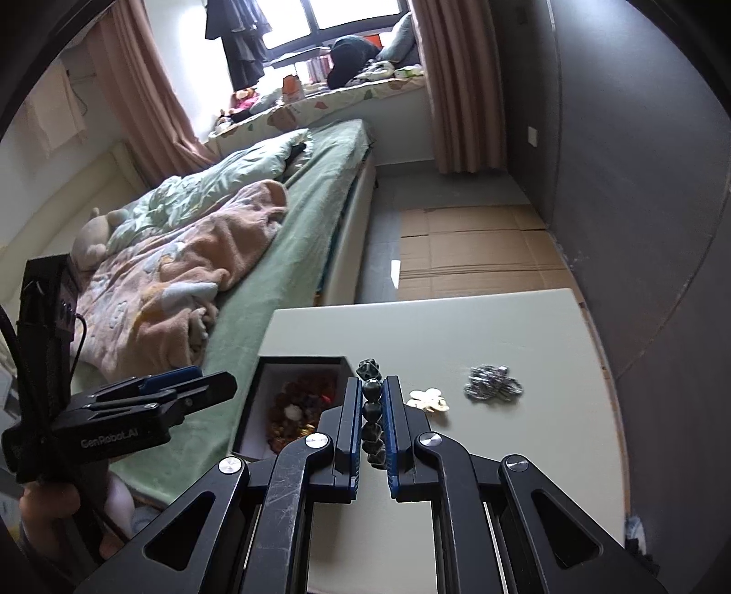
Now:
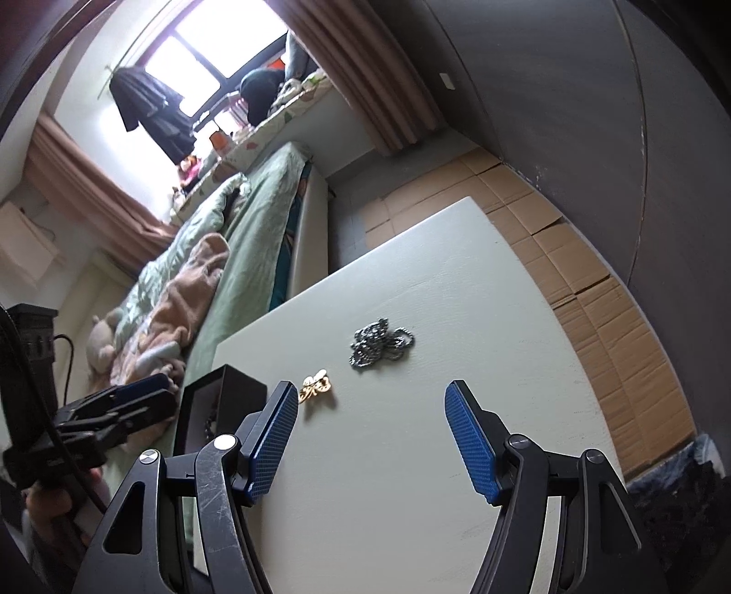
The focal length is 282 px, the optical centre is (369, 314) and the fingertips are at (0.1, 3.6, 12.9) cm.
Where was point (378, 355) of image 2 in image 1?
[494, 394]
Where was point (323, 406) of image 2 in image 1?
[432, 421]
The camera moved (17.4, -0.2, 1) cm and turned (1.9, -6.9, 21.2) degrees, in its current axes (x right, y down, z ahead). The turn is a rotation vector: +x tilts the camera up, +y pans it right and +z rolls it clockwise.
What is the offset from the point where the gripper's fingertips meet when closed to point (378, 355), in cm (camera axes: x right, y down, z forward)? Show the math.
Same point in image 1: (494, 394)
Lens distortion: too large to triangulate
Depth ≈ 23.4 cm
Right of the camera = (x - centre x) · depth / focal length = (378 - 369) · 23.4 / 282 = 0.7 cm
Down from the camera = (y - centre y) · depth / focal length = (355 - 314) · 23.4 / 282 = 3.4 cm
From the fingertips = (right, down, depth) - fingertips = (0.7, 3.4, 23.4) - (0.1, 3.6, 12.9) = (0.6, -0.2, 10.5) cm
Between the fingers? no
